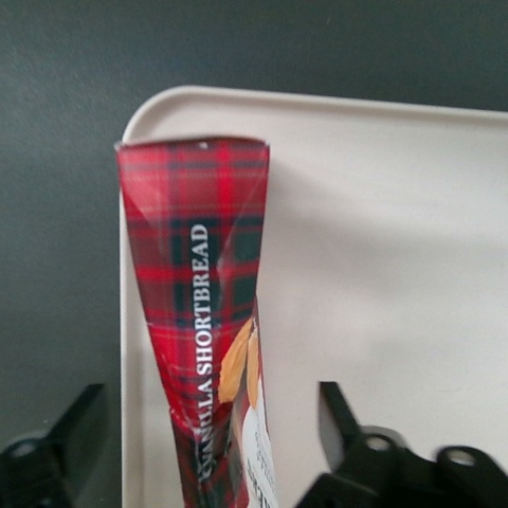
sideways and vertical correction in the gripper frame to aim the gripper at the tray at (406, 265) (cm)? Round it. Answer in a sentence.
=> To center the tray at (406, 265) on the tool axis, the gripper moves 11 cm to the right and 4 cm up.
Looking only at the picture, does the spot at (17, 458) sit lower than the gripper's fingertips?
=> Yes.
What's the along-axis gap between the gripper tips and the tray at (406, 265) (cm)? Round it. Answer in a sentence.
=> The along-axis distance from the fingertips to the tray at (406, 265) works out to 7 cm.
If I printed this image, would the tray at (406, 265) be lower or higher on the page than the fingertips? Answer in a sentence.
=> The tray at (406, 265) is higher in the image.
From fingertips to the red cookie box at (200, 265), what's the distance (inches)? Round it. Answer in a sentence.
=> Measured at the fingertips, my distance to the red cookie box at (200, 265) is 3 in.
